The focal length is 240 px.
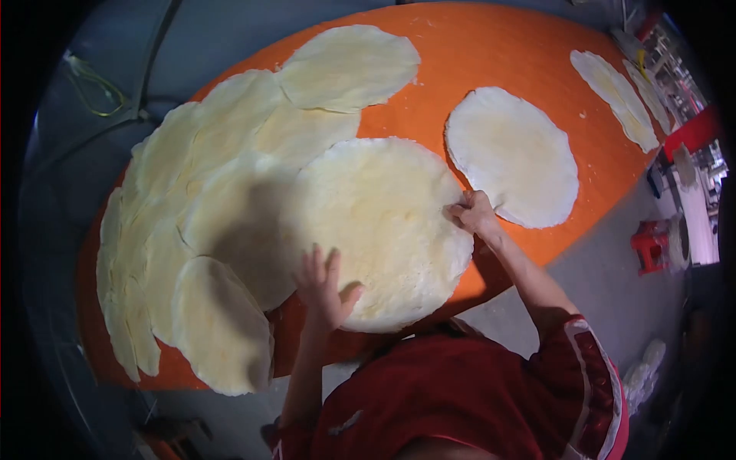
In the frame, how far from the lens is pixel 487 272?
0.438m

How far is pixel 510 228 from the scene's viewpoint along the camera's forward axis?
0.440 metres

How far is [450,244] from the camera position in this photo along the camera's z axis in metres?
0.411

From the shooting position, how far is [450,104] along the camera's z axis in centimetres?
50.4

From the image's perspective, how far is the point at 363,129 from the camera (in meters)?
0.487

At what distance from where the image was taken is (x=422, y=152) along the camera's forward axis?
45.3 centimetres

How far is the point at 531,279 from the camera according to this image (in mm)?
301

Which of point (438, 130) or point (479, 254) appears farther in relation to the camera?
point (438, 130)

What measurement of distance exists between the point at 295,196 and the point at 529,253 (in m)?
0.522

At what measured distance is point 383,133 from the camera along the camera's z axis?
0.484 metres

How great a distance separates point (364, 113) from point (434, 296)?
416 millimetres

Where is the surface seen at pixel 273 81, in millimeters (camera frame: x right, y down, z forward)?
(-291, -420, 517)

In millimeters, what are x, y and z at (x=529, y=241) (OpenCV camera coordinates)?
(334, 23, 441)

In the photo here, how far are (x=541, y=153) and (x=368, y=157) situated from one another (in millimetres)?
405

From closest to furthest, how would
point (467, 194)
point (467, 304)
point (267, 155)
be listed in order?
point (467, 194) < point (467, 304) < point (267, 155)

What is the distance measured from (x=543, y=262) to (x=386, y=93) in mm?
546

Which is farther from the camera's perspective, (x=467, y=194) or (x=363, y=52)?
(x=363, y=52)

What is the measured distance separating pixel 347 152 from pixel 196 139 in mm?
492

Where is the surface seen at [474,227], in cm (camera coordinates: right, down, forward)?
(15.8, -0.6, 36.1)

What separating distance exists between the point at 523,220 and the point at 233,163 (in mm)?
682

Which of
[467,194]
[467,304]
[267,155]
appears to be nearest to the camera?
[467,194]

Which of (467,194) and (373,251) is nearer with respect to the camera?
(467,194)

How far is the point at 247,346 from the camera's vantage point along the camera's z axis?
1.365 feet
